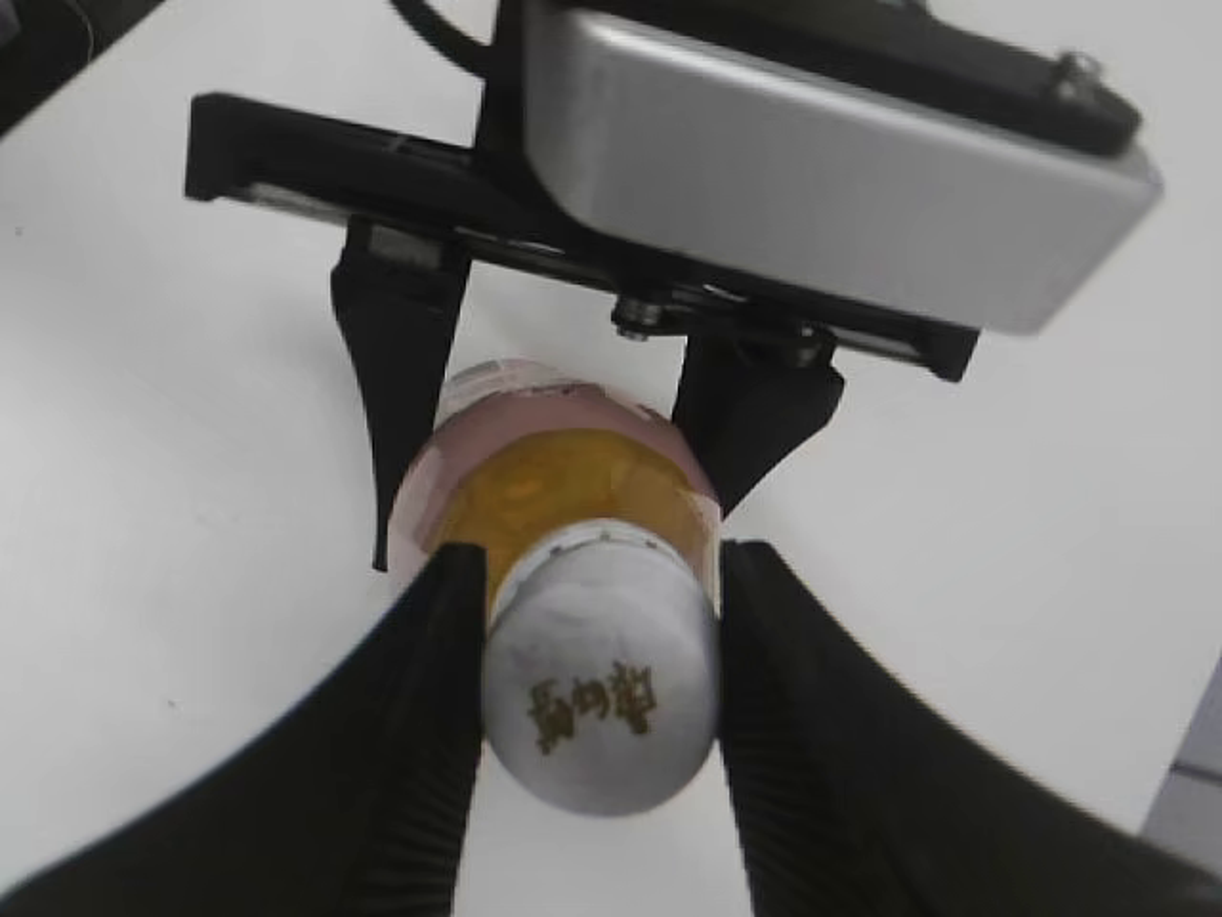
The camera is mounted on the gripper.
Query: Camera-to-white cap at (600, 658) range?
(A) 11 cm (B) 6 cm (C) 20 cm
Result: A
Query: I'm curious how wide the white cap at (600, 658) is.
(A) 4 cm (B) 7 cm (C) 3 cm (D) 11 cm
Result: C
